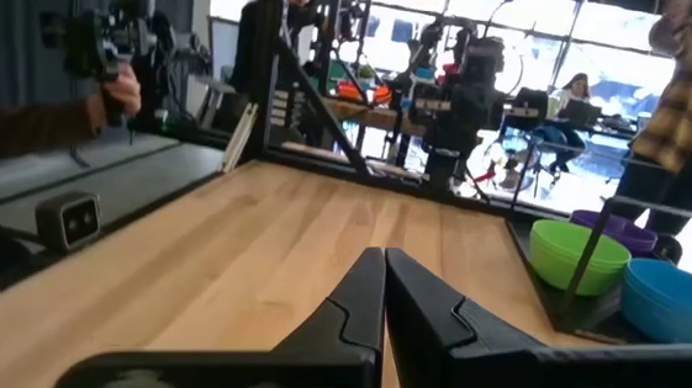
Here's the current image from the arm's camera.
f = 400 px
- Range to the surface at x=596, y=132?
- 12.7 feet.
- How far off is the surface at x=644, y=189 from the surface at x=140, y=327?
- 7.5 feet.
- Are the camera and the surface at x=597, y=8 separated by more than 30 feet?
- Nope.
